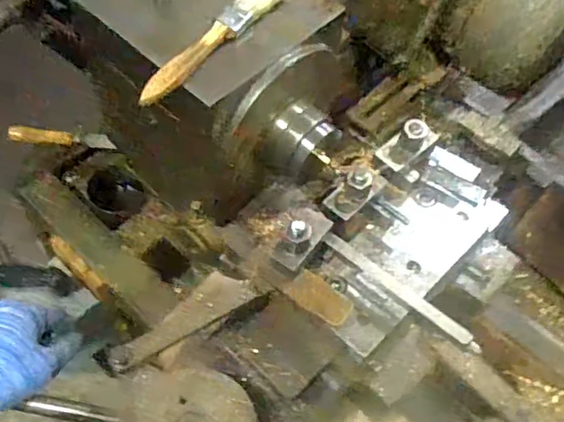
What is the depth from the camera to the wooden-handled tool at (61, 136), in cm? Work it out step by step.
Edges: (6, 132), (114, 144)
True span parallel to the image plane ≈ 14.3 cm
Span in the image = sqrt((114 - 6)^2 + (144 - 132)^2) = 109 px
Focal length ≈ 570 px
Depth = focal length * true span / span in the image = 570 * 14.3 / 109 = 74.8 cm
